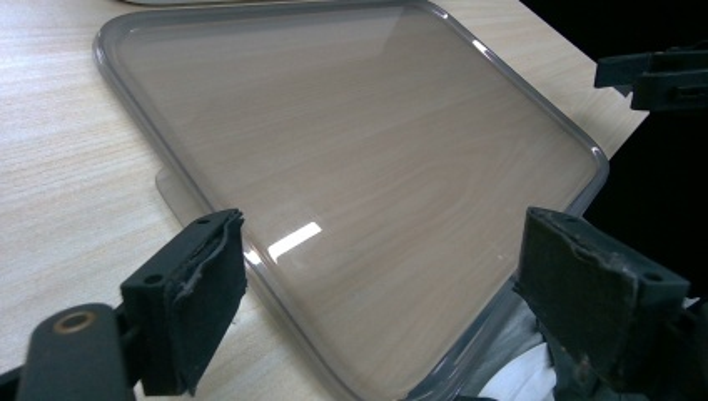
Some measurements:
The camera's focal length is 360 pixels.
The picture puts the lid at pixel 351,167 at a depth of 197 millimetres.
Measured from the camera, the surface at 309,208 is 172 millimetres away.
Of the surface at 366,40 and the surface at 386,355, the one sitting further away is the surface at 366,40.
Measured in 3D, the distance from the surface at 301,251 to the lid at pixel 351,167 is 60 millimetres.
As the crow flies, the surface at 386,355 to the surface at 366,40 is 233 millimetres.
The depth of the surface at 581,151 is 319 millimetres.
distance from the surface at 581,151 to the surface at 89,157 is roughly 355 millimetres
